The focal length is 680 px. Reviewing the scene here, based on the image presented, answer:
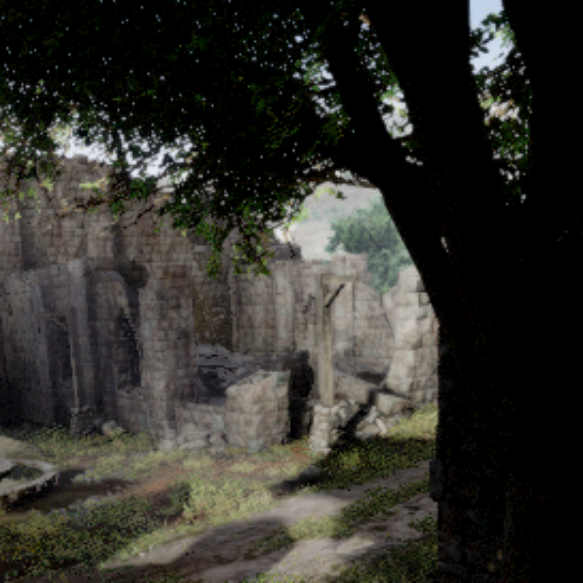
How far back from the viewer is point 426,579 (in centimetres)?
974

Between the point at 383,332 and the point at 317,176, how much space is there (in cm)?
3001

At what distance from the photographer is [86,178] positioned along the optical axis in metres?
36.8

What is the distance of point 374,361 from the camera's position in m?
34.7

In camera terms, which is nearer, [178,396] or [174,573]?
[174,573]

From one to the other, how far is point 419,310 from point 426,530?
1254 cm

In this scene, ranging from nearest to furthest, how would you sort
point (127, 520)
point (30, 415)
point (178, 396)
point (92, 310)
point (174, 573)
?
point (174, 573) → point (127, 520) → point (178, 396) → point (92, 310) → point (30, 415)

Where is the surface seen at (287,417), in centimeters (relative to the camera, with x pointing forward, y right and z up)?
(1931, -14, -366)

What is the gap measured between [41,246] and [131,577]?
91.3 ft

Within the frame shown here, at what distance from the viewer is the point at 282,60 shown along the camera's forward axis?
6.16 m

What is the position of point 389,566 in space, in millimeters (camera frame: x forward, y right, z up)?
(10353, 1549, -4347)

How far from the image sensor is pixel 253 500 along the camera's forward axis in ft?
44.9

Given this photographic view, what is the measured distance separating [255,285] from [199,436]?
2211 centimetres

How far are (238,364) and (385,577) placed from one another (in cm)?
2417

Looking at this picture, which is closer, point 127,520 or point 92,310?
point 127,520

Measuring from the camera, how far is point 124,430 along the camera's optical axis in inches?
895

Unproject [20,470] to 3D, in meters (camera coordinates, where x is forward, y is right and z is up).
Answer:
(17.18, -7.23, -4.77)

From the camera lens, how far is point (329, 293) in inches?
715

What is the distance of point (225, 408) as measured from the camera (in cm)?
2005

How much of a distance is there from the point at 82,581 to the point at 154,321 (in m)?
12.6

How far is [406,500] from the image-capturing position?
13.7 meters

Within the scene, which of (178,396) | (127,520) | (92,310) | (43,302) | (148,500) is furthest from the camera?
(43,302)

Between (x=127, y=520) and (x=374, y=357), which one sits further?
(x=374, y=357)
